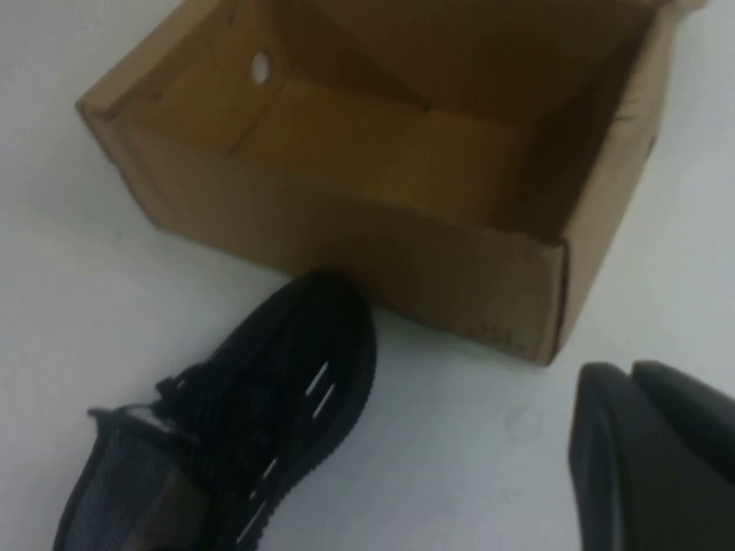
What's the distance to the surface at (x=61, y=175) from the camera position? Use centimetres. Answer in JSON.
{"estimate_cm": 63.6}
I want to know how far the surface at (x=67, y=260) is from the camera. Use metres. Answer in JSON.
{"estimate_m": 0.565}
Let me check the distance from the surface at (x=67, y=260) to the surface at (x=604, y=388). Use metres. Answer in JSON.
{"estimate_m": 0.536}
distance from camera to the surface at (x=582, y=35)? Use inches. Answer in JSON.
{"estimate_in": 18.7}
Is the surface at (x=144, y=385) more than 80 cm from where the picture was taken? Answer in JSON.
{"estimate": false}
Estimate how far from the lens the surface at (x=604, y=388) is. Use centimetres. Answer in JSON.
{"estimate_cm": 10.5}
